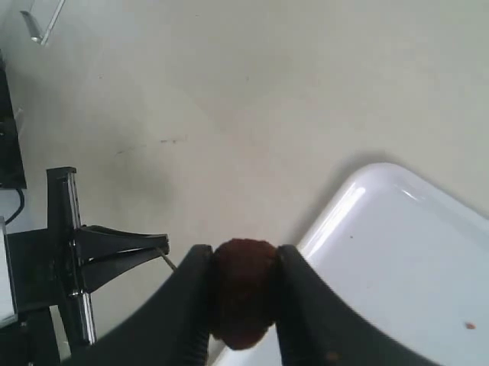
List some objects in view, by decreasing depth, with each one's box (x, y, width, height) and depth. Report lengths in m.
silver metal bracket: [20, 0, 46, 46], 1.096 m
white tray: [214, 164, 275, 202], 0.243 m

